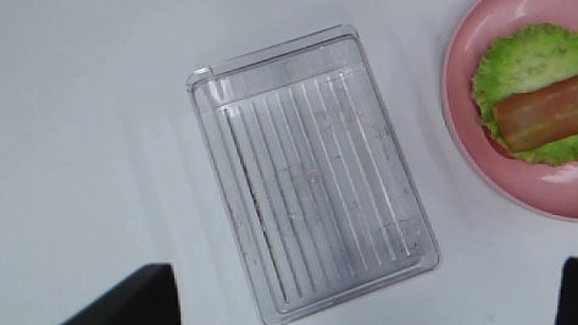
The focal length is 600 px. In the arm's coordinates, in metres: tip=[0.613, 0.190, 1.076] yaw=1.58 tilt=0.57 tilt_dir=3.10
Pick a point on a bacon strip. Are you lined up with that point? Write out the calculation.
Bacon strip: at (571, 106)
Spot straight below the gripper: (341, 278)
Offset right in the image ≈ 0.173 m
Offset up in the image ≈ 0.132 m
Image right, in the arm's axes = (cos(yaw), sin(yaw)) = (cos(1.58), sin(1.58)) = (-0.009, 1.000)
Image up, in the arm's axes = (-sin(yaw), cos(yaw)) = (-1.000, -0.009)
Move = offset right × image right + offset up × image up = 0.173 × (-0.009, 1.000) + 0.132 × (-1.000, -0.009) = (-0.134, 0.172) m
Target = tip + move = (0.613, 0.190) + (-0.134, 0.172) = (0.479, 0.362) m
Distance to move = √((-0.134)² + 0.172²) = 0.218 m
Lined up (within 0.02 m)? 0.218 ≥ 0.02, so no
